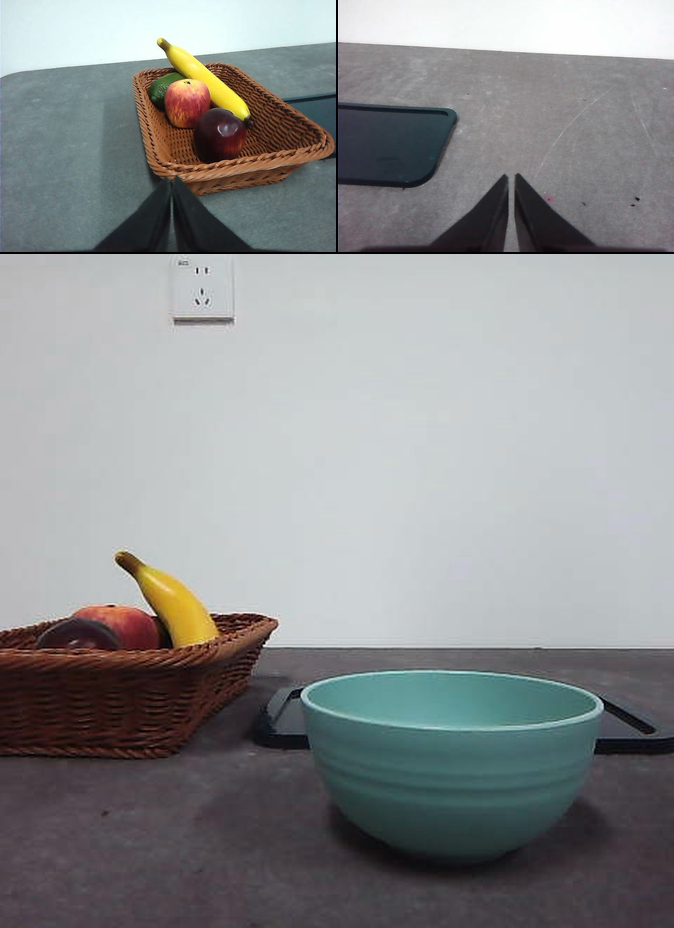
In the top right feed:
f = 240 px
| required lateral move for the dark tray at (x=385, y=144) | left |
